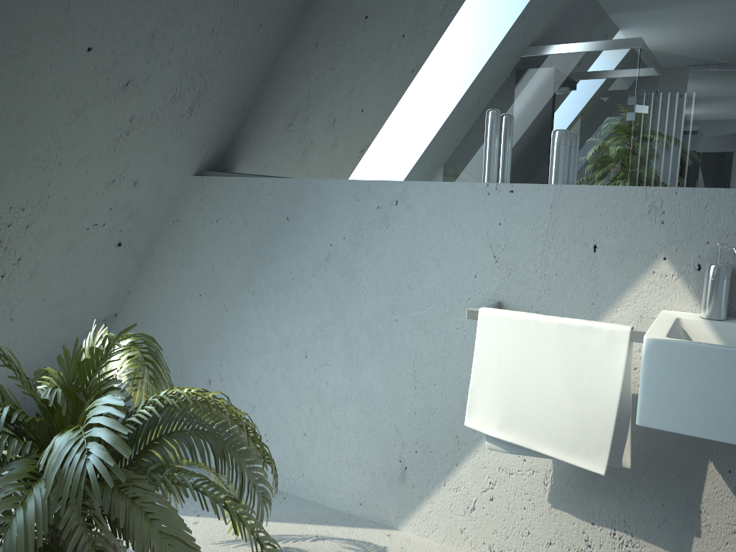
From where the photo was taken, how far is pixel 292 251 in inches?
93.3

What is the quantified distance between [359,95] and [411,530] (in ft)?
5.09

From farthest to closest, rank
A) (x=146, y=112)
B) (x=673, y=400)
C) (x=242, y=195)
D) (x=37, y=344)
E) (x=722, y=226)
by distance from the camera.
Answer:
(x=37, y=344)
(x=242, y=195)
(x=146, y=112)
(x=722, y=226)
(x=673, y=400)

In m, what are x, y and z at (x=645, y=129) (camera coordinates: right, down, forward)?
(0.80, -0.42, 1.83)

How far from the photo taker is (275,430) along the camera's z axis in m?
2.51

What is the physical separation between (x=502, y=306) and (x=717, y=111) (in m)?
0.80

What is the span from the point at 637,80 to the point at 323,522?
179 cm

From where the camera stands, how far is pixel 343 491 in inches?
93.4

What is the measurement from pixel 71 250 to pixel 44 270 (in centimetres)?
12

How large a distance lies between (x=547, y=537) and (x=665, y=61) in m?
1.46

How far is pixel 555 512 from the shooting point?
197 centimetres

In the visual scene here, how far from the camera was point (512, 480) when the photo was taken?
79.7 inches

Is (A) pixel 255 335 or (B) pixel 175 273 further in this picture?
(B) pixel 175 273

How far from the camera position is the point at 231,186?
2.49m

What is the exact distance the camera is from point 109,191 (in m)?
2.32

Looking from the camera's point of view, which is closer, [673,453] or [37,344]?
[673,453]

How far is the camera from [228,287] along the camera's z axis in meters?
2.55

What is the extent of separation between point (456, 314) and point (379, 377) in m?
0.38

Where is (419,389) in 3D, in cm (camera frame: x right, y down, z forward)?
(17, 38, 216)

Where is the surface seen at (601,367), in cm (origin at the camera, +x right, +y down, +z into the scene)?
(60, 24, 165)

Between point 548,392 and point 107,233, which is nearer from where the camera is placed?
point 548,392

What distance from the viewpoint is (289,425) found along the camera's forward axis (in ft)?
8.10

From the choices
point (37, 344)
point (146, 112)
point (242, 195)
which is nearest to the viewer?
point (146, 112)
